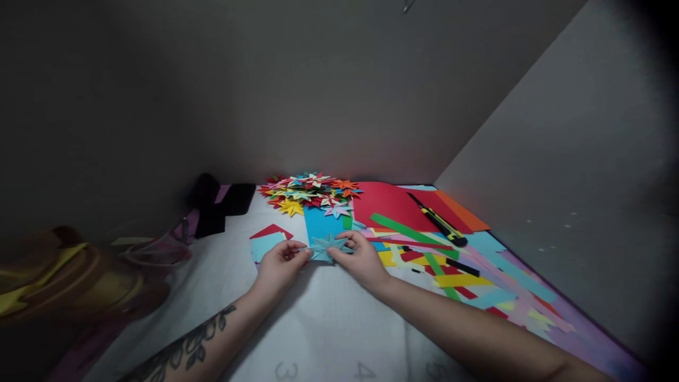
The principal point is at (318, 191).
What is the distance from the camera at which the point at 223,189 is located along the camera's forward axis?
0.554 m

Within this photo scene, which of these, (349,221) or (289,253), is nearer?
(289,253)

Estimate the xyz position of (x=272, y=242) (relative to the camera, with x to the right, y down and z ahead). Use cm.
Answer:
(-10.3, 15.4, 37.7)

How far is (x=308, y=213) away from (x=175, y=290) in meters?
0.316

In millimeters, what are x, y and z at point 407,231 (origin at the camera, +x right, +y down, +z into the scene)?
(221, 133, 409)

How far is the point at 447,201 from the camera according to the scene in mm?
527

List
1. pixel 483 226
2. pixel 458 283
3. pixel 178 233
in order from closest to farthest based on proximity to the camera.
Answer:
pixel 458 283
pixel 178 233
pixel 483 226

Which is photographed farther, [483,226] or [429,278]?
[483,226]

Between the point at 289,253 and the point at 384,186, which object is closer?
the point at 289,253

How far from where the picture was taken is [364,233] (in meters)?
0.403

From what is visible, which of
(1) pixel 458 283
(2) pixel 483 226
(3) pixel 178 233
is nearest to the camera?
(1) pixel 458 283

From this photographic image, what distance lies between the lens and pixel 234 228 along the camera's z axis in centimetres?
40.8

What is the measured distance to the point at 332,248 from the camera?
1.009 feet

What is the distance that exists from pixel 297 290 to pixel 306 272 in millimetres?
40

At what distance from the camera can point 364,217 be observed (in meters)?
0.446

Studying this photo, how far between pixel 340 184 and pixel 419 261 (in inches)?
12.58

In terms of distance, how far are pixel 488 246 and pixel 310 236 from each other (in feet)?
1.383

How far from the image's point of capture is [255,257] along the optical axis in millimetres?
341

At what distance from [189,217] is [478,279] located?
26.60 inches

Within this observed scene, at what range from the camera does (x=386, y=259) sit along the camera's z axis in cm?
35.2

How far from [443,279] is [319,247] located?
0.256m

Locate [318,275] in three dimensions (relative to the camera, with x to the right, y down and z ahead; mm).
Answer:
(1, 218, 323)

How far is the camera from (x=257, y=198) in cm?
51.7
